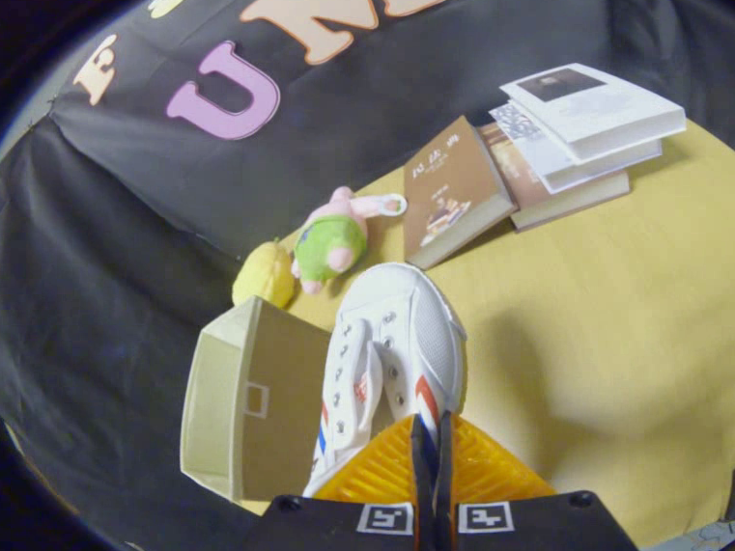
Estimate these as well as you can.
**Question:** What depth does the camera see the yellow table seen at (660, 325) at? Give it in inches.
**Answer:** approximately 7.8 inches

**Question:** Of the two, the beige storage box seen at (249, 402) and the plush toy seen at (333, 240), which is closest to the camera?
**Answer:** the beige storage box

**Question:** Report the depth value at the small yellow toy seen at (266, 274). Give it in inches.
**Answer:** approximately 25.1 inches

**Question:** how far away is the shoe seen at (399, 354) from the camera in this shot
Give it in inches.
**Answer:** approximately 6.2 inches

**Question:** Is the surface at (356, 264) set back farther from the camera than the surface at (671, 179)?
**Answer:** yes

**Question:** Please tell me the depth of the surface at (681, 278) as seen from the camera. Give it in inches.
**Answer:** approximately 7.8 inches

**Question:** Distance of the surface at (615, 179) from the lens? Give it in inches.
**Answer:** approximately 10.9 inches

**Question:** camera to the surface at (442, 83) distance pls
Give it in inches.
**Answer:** approximately 23.4 inches

